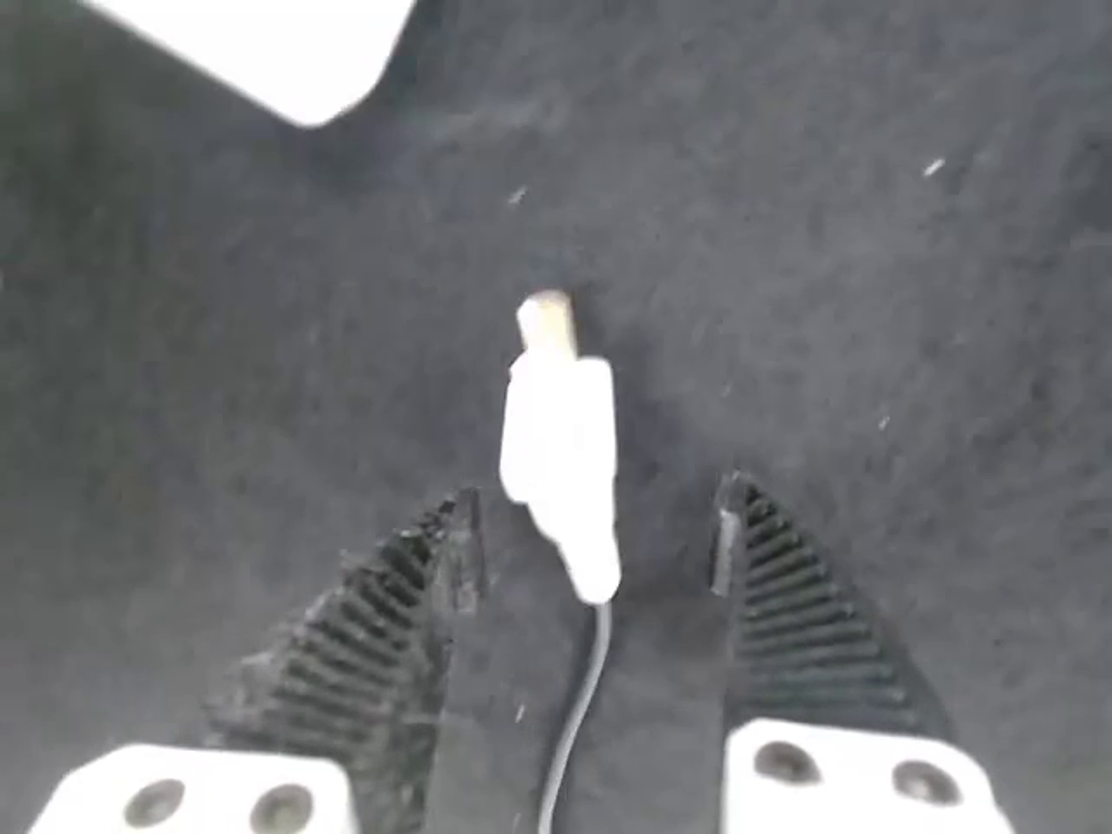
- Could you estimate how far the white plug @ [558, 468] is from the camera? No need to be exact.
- 12 centimetres.
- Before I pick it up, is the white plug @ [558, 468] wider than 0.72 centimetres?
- Yes.
